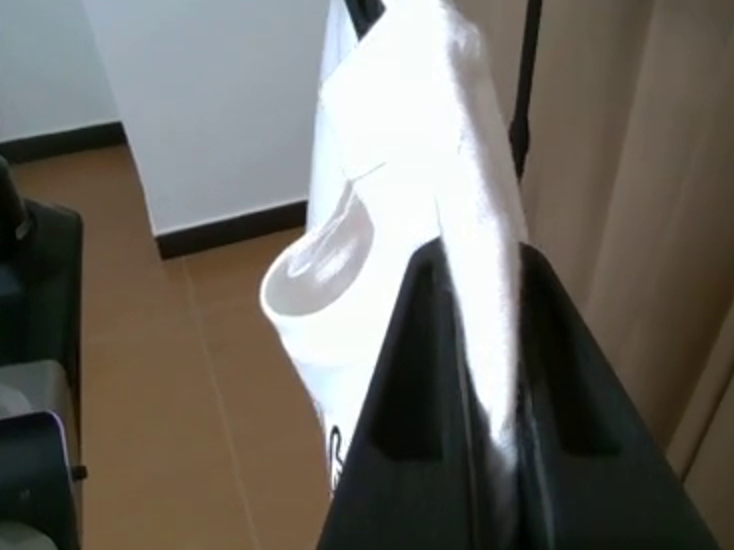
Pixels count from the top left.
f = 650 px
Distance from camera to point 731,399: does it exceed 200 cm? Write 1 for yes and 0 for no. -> 0
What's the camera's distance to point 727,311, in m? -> 1.002 m.
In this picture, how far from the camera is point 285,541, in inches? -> 52.7 in.
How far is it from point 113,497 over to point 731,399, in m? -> 1.257 m.
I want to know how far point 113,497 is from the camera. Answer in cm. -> 144.0 cm.
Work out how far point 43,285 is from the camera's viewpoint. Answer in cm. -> 53.0 cm.
